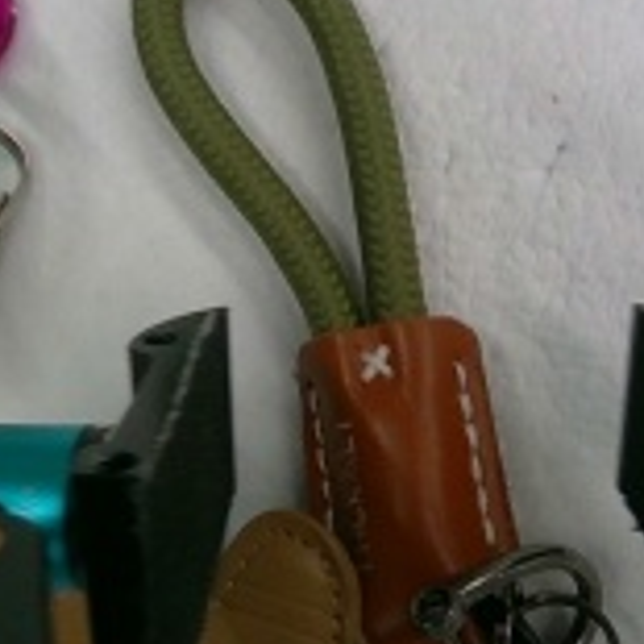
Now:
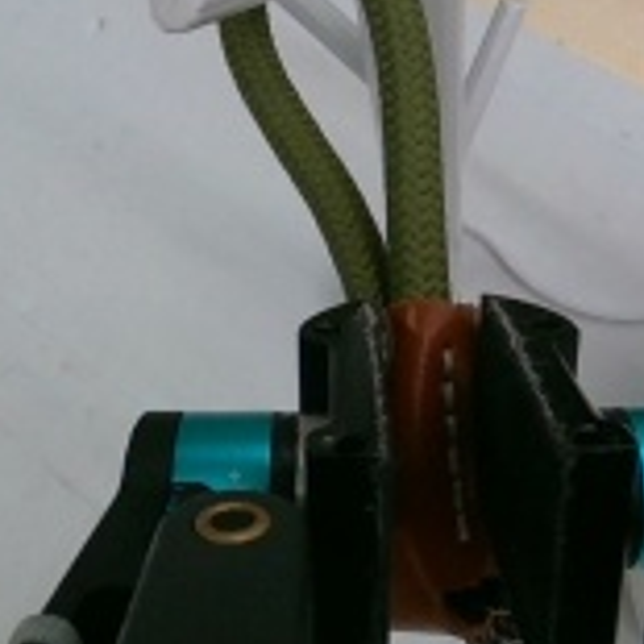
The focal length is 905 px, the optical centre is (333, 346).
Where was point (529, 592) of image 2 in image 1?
on the gripper
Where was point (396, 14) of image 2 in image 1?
moved
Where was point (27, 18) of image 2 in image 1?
out of view
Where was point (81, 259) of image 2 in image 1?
out of view
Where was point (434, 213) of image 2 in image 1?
moved
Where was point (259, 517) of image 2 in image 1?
on the gripper
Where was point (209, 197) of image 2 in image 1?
out of view
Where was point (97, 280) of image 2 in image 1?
out of view
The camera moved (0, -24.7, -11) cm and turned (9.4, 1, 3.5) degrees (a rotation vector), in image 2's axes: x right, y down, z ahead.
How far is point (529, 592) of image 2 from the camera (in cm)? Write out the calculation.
Same point in image 1: it moves with the camera, so can't triangulate
Depth ≈ 8.9 cm
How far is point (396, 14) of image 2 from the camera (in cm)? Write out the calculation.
Same point in image 1: it moved, so can't triangulate
Depth ≈ 10.9 cm
